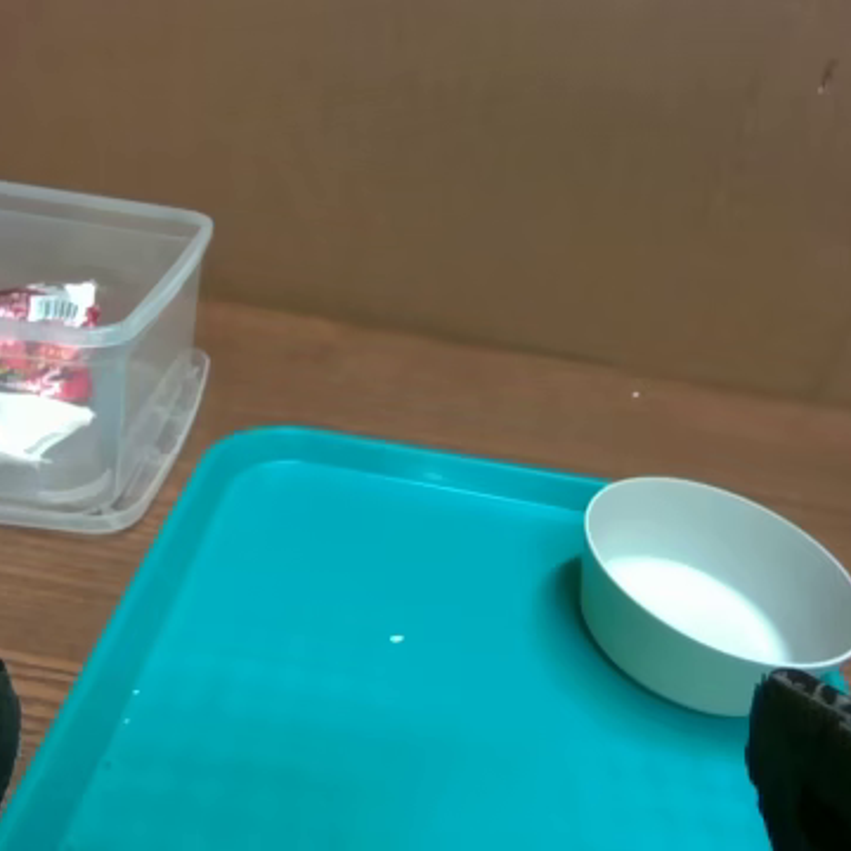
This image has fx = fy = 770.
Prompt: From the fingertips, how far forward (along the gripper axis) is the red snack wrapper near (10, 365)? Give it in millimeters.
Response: The along-axis distance from the fingertips to the red snack wrapper near (10, 365) works out to 228 mm.

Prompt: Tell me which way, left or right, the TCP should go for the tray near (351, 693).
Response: To center on the tray near (351, 693), the arm must translate left.

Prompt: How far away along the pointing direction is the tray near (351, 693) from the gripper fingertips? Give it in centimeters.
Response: The axial distance from the jaws to the tray near (351, 693) is 15.2 cm.

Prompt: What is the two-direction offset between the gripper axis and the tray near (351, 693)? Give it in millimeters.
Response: To center the tray near (351, 693) on the tool axis, the gripper moves 14 mm to the left and 152 mm down.

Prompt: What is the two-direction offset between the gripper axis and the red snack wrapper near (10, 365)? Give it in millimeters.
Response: The sideways and vertical offset from the gripper's axis to the red snack wrapper near (10, 365) is 158 mm to the left and 45 mm down.

